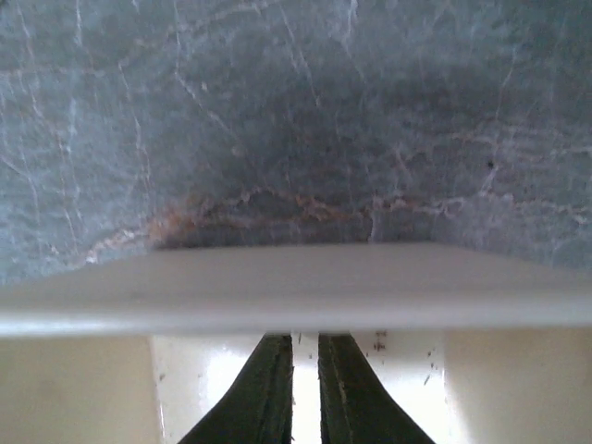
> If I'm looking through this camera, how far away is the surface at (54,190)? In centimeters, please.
It's roughly 11.3 centimeters from the lens.
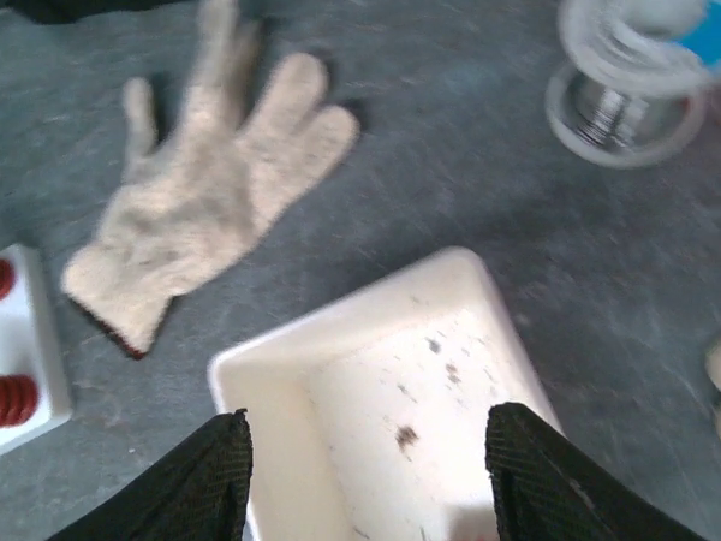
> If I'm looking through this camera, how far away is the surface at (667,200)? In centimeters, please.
It's roughly 21.9 centimeters from the lens.
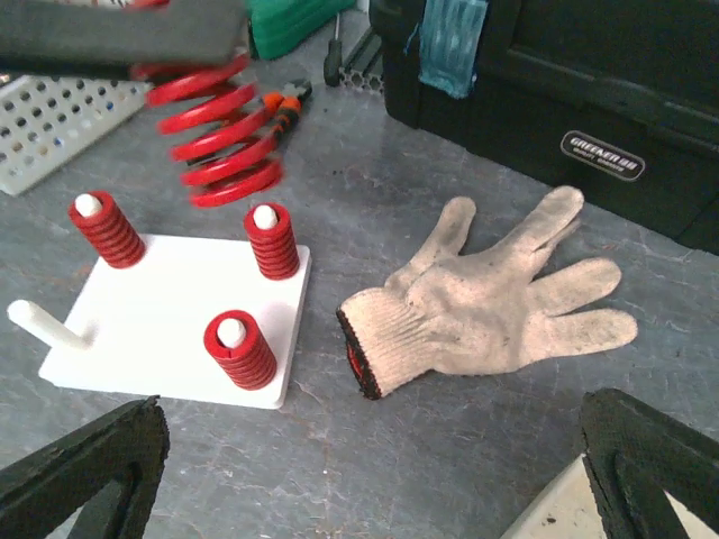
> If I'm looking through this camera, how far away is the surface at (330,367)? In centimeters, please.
It's roughly 30.0 centimeters from the lens.
